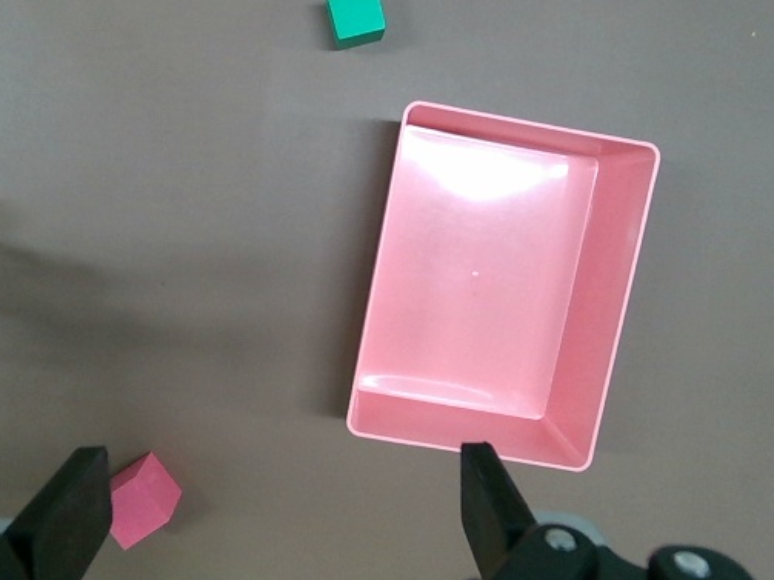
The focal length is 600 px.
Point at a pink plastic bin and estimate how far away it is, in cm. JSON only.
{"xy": [514, 222], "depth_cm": 64.5}
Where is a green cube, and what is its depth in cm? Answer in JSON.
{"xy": [354, 6], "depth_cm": 57.8}
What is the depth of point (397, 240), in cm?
64.8
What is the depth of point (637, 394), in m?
0.665
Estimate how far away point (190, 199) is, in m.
0.644
